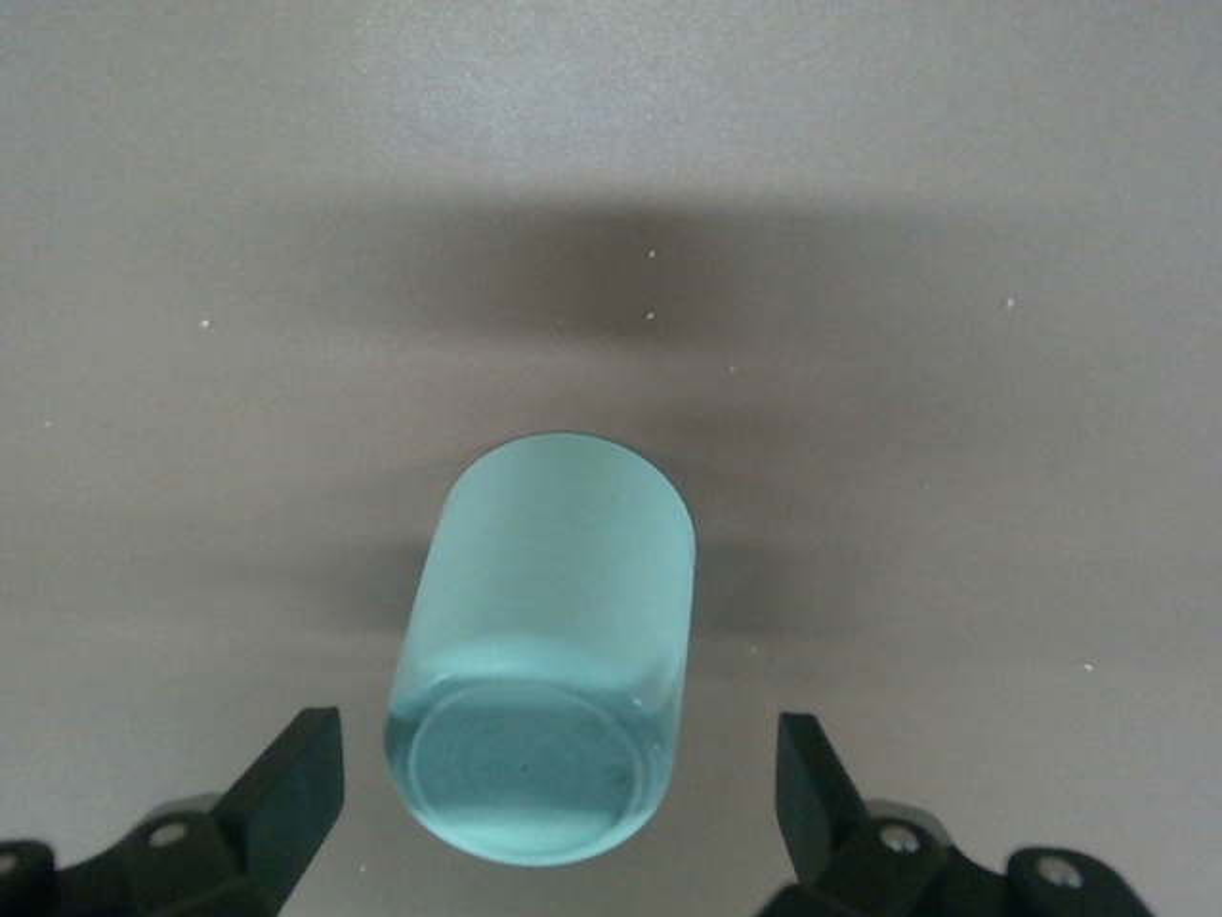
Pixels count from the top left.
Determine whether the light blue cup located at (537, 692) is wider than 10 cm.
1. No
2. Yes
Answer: 1
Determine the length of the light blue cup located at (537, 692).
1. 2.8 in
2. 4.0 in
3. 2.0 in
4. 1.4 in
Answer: 2
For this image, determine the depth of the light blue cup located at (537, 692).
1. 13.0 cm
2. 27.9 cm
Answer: 1
